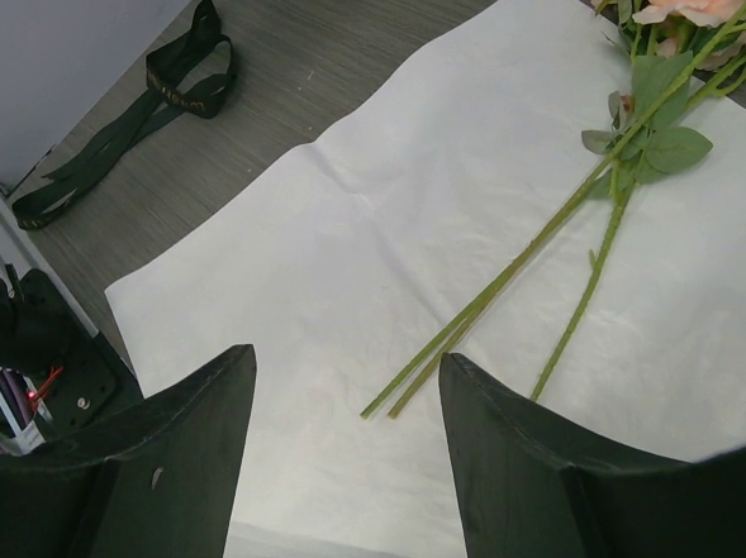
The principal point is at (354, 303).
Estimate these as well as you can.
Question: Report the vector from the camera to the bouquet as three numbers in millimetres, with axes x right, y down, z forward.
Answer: (237, -194, 363)

